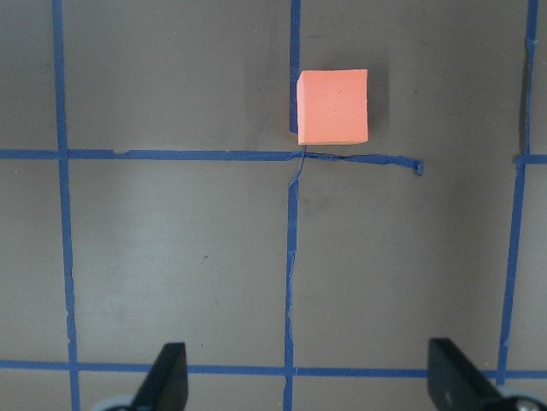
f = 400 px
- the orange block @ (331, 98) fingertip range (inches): 9.7
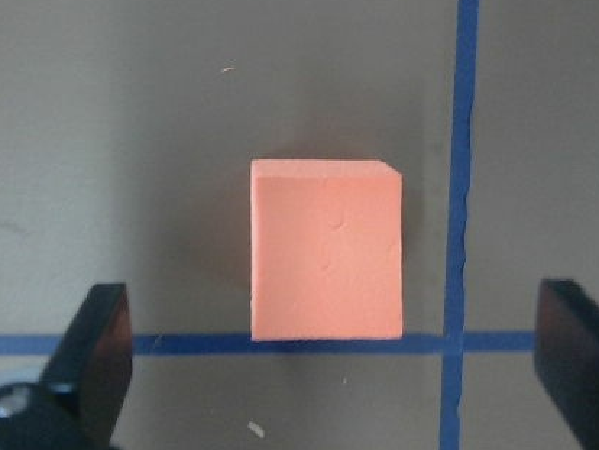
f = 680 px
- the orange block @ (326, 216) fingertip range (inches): 4.0
